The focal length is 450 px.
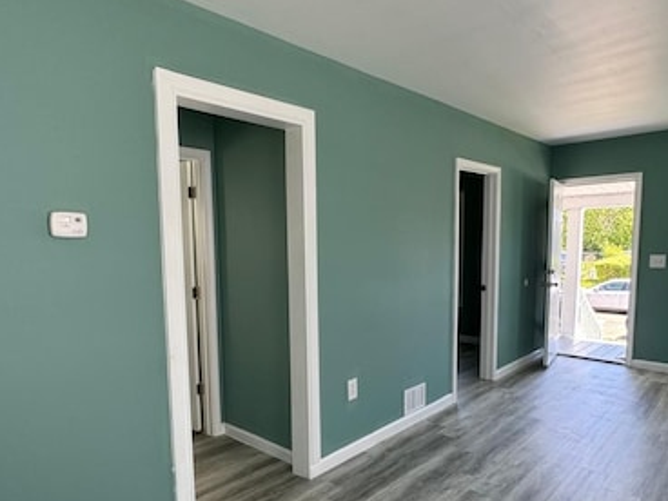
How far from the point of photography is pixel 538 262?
563 centimetres

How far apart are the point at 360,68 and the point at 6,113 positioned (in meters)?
2.08

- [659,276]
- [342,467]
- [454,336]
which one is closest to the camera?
[342,467]

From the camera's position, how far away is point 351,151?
3.04 metres

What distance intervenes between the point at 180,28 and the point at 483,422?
346 cm

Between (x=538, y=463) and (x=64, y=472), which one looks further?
(x=538, y=463)

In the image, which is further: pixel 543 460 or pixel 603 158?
pixel 603 158

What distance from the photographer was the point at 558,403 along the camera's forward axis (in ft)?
13.5

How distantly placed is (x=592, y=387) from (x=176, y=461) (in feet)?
13.7

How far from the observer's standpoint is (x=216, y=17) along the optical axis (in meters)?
2.27

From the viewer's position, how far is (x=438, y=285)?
3872 mm

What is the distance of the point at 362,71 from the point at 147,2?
57.8 inches

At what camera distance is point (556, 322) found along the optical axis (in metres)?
6.03

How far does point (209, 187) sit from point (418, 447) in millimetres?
2398

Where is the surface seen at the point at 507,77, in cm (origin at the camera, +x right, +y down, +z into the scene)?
(117, -116, 330)

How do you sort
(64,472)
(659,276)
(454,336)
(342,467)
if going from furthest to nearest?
(659,276) > (454,336) > (342,467) > (64,472)

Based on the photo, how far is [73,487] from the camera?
171cm

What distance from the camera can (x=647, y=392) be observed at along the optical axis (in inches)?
173

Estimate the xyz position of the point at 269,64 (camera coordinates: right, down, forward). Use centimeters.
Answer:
(-36, -98, 253)

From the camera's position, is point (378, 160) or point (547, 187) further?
point (547, 187)

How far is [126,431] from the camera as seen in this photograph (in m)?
1.89

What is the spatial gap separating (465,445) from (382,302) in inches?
47.6

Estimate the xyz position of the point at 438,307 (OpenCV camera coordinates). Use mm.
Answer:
(874, 509, 3885)
